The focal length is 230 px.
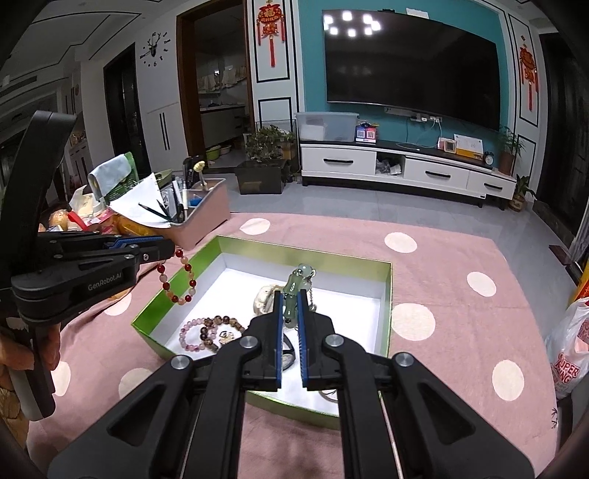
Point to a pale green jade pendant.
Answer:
(295,284)

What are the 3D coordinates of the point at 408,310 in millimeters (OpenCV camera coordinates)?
(175, 107, 296)

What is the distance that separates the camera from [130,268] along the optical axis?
4.46 inches

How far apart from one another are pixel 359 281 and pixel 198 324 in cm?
24.4

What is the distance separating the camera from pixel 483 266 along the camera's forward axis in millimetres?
347

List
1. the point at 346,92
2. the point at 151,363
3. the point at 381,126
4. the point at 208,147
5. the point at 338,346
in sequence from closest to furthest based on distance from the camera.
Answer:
the point at 338,346
the point at 151,363
the point at 346,92
the point at 381,126
the point at 208,147

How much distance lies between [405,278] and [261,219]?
0.353 m

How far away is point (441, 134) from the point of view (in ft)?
5.076

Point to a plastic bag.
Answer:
(569, 350)

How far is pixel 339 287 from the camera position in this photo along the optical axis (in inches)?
13.07

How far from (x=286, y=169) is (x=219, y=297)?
1692 millimetres

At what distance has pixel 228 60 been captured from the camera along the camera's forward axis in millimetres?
3021

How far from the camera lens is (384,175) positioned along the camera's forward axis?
1.669 metres

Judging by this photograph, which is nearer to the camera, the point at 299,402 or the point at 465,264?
the point at 299,402

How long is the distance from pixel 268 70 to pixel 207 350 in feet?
7.204

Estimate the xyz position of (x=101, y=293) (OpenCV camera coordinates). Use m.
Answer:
(-0.103, 0.030, 0.088)

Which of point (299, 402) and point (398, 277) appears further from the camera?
point (398, 277)

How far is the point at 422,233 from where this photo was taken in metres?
0.462

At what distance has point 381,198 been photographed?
65.88 inches
